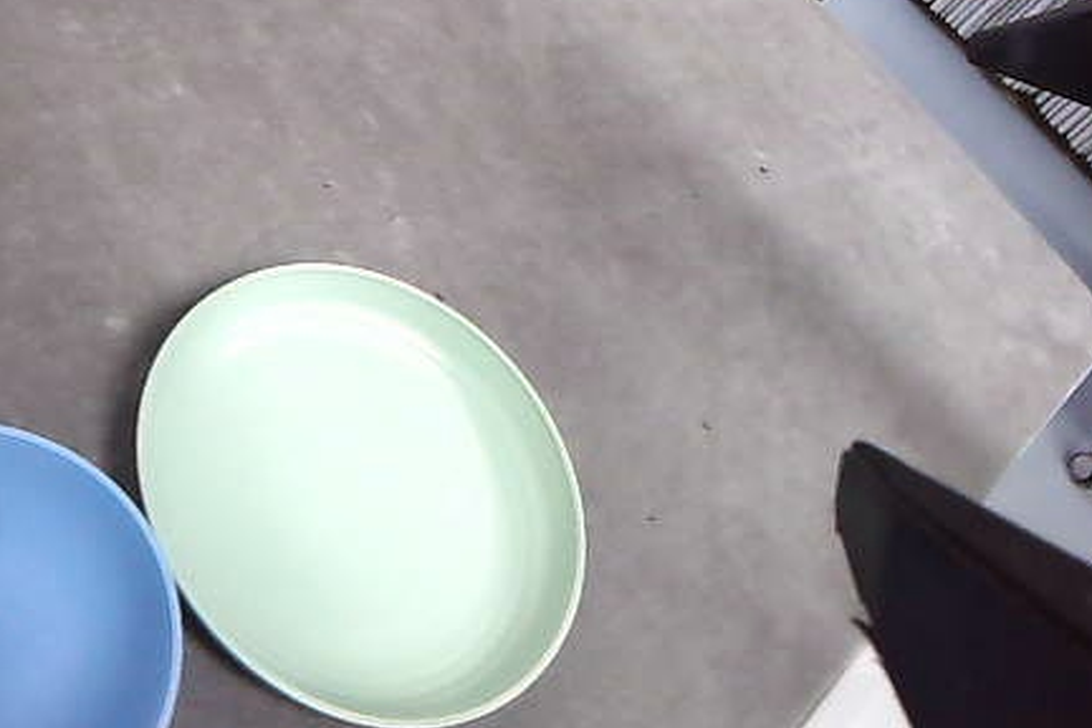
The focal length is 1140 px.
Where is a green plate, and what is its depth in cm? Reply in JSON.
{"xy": [362, 494], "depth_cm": 48.3}
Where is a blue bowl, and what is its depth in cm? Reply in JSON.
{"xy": [54, 709], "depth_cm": 36.4}
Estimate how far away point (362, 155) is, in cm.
62.4
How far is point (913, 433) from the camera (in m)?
0.71
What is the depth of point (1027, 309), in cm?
88.8
